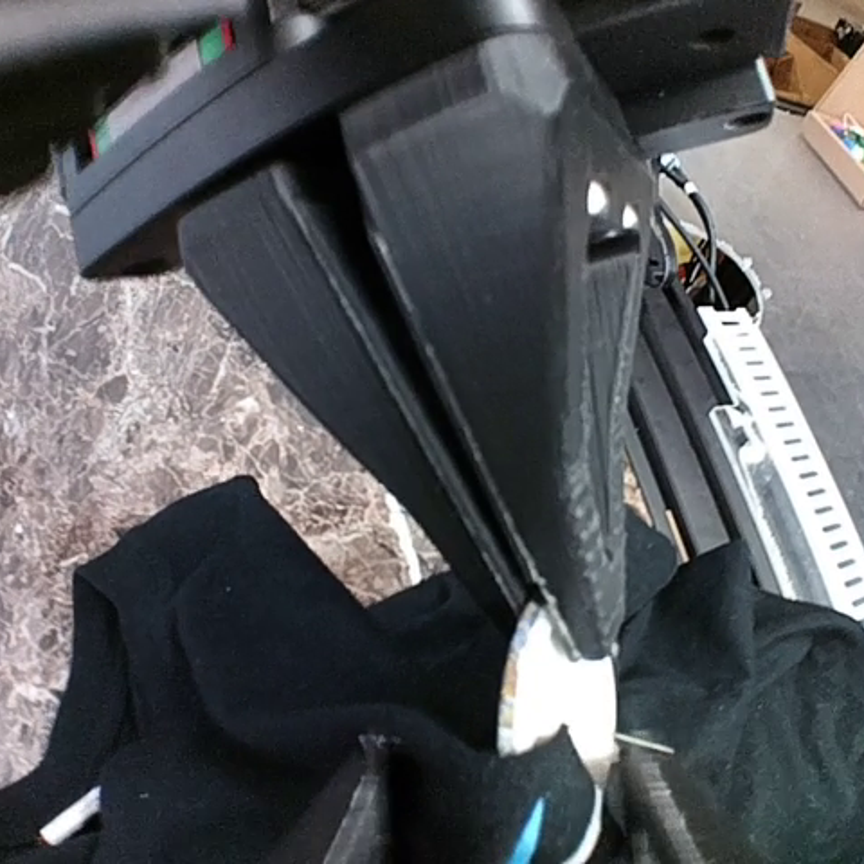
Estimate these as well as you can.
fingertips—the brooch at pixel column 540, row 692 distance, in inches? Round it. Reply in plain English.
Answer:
The straight-line distance between the gripper tips and the brooch at pixel column 540, row 692 is 1 in.
